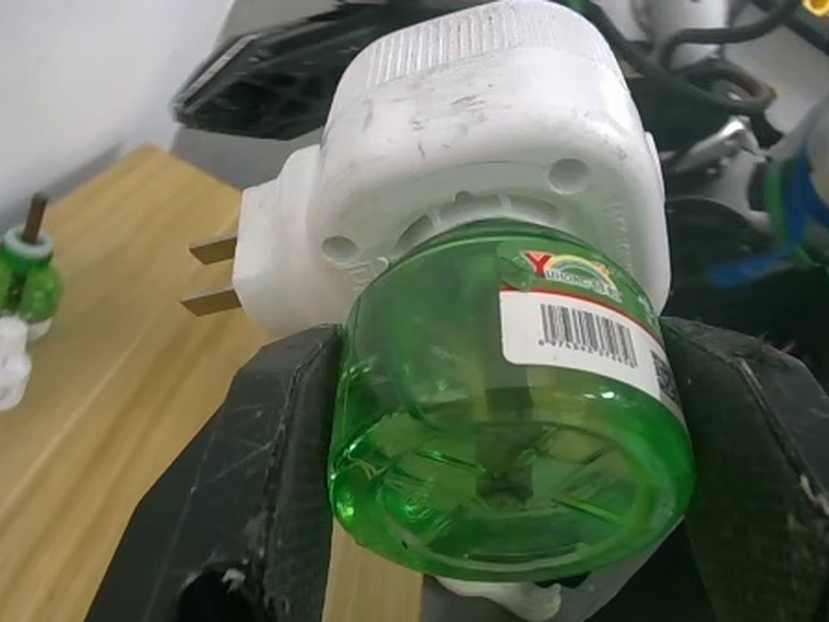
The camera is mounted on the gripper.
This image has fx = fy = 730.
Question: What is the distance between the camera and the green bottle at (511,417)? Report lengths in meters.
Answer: around 0.07 meters

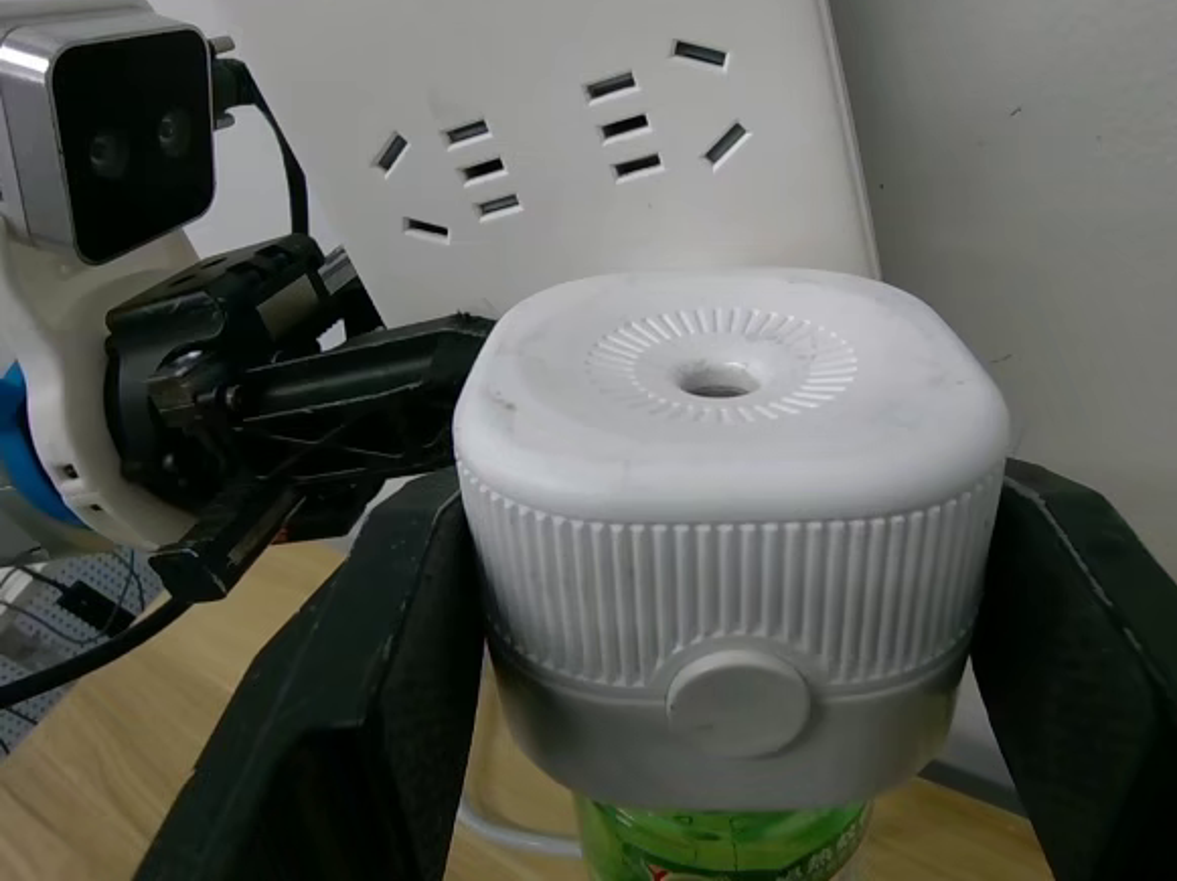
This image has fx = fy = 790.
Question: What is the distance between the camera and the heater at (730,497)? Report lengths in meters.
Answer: around 0.06 meters

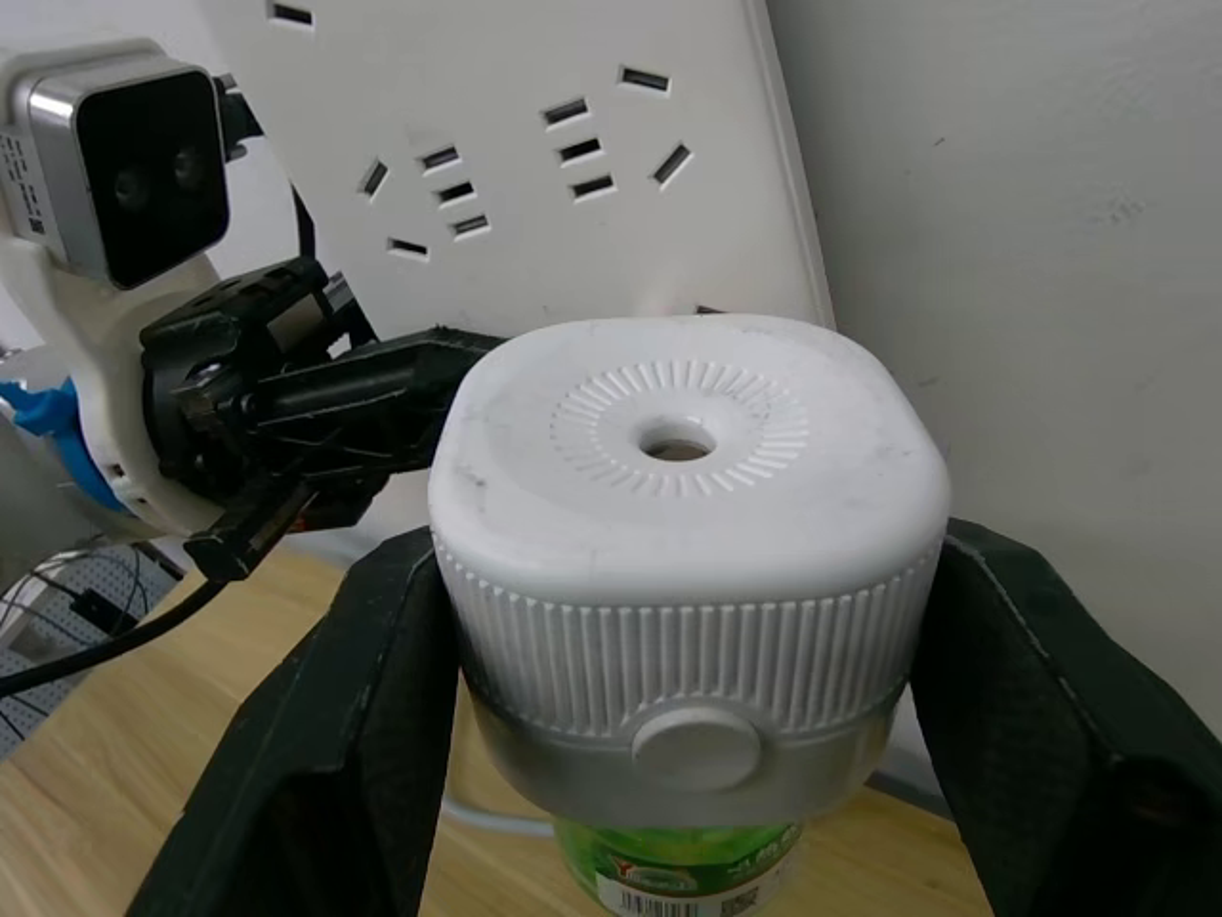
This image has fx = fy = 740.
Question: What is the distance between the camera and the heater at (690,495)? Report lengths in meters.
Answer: around 0.07 meters

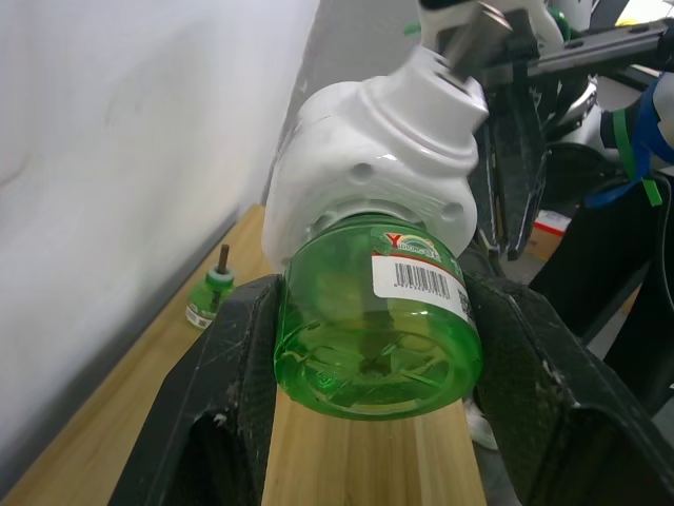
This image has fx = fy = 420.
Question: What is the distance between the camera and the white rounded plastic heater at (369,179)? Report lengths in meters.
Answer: around 0.09 meters

